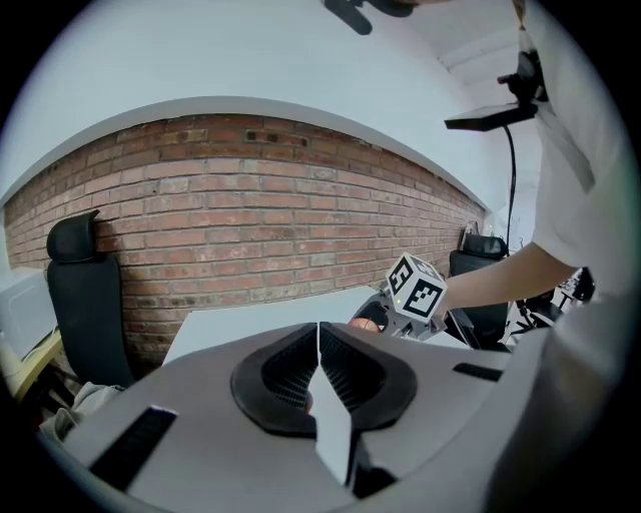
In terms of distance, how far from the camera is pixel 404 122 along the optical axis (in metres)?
0.51

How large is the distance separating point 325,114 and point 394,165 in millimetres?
492

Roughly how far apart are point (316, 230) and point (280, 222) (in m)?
0.15

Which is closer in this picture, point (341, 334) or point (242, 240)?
point (341, 334)

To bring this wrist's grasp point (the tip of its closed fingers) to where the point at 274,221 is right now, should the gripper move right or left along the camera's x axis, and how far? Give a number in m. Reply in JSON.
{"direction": "left", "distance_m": 0.168}

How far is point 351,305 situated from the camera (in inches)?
23.78

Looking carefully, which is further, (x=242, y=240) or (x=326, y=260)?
(x=326, y=260)

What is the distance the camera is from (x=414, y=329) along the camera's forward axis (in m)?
0.20

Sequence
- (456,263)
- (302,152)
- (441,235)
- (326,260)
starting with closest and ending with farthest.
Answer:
1. (302,152)
2. (326,260)
3. (456,263)
4. (441,235)

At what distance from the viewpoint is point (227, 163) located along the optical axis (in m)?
0.43

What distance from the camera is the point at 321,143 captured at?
0.53 metres

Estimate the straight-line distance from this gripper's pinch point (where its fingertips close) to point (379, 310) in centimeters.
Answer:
22.6

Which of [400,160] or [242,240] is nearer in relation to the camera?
[242,240]

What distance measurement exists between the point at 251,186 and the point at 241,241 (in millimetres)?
198

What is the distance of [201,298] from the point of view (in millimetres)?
482

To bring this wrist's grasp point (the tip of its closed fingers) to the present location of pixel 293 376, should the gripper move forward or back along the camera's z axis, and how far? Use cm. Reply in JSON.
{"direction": "back", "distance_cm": 3.1}

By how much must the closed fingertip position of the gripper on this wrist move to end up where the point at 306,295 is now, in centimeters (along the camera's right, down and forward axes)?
(-5.9, 12.8, 54.2)

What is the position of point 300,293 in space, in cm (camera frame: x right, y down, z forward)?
(-7.6, 16.9, 63.8)

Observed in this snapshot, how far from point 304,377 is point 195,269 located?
1.866 ft

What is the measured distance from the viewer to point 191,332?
367 millimetres

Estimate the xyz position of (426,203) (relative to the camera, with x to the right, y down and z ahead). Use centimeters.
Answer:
(73.1, -34.2, 87.6)

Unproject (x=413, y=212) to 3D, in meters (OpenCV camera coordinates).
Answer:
(0.585, -0.255, 0.833)

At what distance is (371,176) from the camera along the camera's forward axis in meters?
0.66

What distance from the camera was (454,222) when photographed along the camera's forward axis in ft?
3.70

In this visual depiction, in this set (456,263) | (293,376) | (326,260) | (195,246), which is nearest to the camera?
(293,376)

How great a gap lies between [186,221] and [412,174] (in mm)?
1136

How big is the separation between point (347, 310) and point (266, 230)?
0.43m
